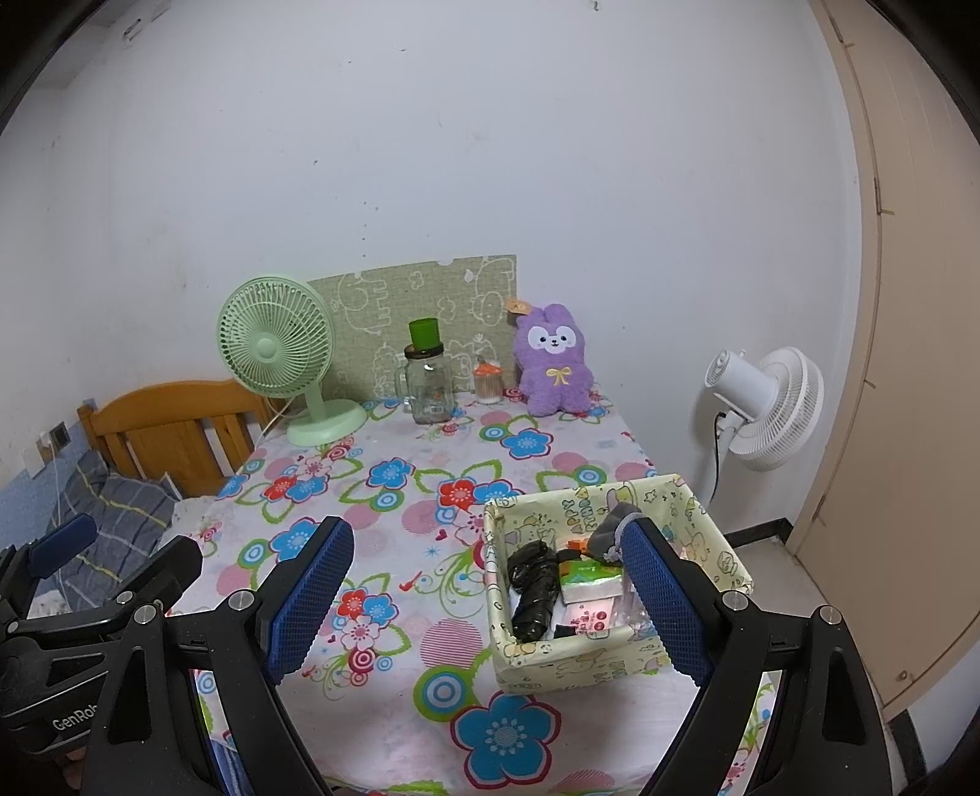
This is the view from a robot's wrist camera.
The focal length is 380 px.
width check, the purple plush bunny vs 200 millimetres: is it wider
=> nope
what's the real distance the yellow cartoon-print fabric bin near (556,664) to the purple plush bunny near (549,343)
Measure in millimeters. Tell me briefly.
=> Roughly 560 millimetres in a straight line.
How far into the scene is the green desk fan, counting from the camera (millimeters)? Tell me briefly.
=> Roughly 508 millimetres from the viewpoint.
For this image, determine the depth of the purple plush bunny. Measure in millimeters. Tell me briefly.
=> Looks like 675 millimetres.
How far off is the yellow cartoon-print fabric bin from whoever took this picture (millimeters)? Tell me briefly.
=> Estimated at 208 millimetres.
